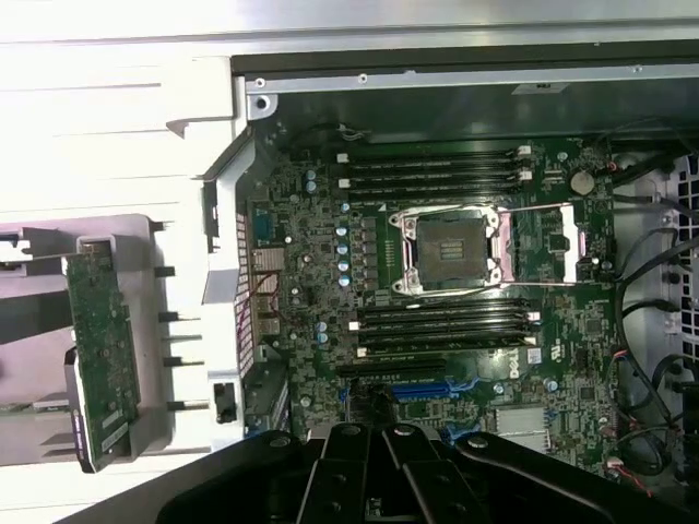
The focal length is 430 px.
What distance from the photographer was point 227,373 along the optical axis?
21.0cm

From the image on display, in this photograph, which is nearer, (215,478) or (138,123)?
(215,478)

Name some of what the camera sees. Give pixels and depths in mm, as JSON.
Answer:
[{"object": "gpu", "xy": [104, 355], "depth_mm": 314}]

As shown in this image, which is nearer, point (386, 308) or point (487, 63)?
point (487, 63)

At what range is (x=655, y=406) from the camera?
1.197ft

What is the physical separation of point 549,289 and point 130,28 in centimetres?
42.5

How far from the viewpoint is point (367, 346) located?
0.356m

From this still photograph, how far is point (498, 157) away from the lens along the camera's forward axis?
0.356 meters

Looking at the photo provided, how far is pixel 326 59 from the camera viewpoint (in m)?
0.207

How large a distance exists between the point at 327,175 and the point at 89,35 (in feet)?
0.792

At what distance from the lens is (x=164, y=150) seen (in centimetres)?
37.1

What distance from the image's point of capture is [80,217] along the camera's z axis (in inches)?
14.44

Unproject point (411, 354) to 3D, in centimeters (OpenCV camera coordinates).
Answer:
(5.3, 7.3, 36.2)

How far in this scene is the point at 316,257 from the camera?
0.359 meters

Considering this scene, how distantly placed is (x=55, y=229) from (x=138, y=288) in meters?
0.086

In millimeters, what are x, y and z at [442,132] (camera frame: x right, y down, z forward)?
(74, -106, 337)

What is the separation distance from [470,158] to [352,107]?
0.146 m

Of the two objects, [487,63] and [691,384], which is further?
[691,384]
